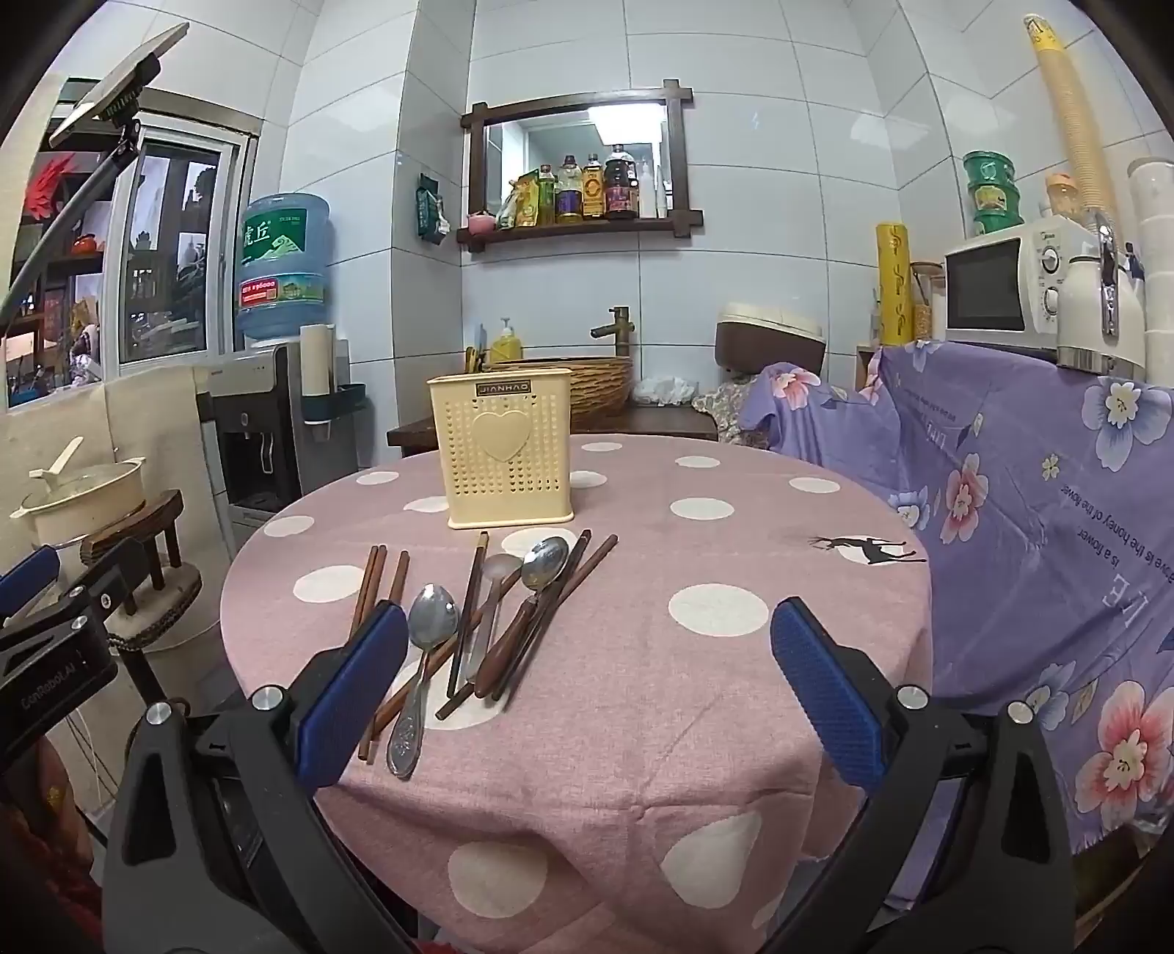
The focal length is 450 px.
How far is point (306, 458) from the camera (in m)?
0.956
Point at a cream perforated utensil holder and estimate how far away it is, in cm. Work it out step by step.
Pixel: (503, 425)
Endpoints: (440, 453), (568, 444)
Size in pixels = √((568 - 440)² + (453 - 444)²) = 128 px
Actual size ≈ 13.0 cm
Depth = focal length × actual size / size in pixels = 450 × 13.0 / 128 = 45.7 cm
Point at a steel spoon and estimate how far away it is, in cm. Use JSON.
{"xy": [434, 617], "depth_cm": 27.4}
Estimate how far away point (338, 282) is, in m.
1.035
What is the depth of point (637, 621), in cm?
29.2
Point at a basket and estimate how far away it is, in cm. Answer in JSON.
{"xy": [601, 382], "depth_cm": 102.0}
